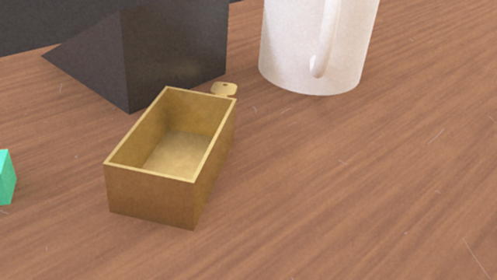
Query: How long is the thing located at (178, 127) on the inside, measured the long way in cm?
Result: 7.6
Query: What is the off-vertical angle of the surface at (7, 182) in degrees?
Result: 1
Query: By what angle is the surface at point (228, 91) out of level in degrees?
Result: 2
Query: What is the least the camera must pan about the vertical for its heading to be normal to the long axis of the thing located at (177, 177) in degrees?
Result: 77
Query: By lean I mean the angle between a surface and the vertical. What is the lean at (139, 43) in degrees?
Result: 0
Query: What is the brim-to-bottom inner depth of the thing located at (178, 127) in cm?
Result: 3.0
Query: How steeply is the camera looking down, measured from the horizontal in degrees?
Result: 35
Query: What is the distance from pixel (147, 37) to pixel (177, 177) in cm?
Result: 11.8
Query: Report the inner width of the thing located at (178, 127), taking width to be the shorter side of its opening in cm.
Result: 4.1
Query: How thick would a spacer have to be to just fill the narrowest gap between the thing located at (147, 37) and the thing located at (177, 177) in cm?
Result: 2.9
